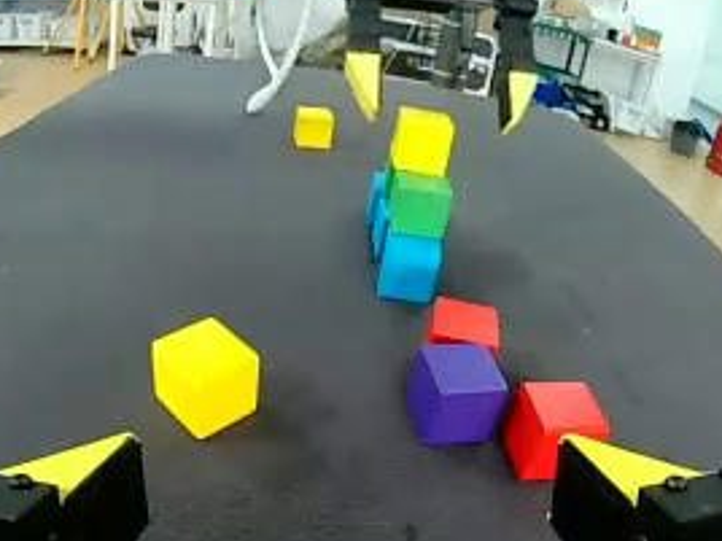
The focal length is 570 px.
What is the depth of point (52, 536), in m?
0.064
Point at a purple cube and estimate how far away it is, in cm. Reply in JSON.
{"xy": [459, 394], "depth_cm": 21.0}
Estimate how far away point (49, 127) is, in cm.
46.6
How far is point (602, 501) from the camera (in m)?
0.080
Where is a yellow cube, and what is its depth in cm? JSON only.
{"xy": [206, 375], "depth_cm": 19.5}
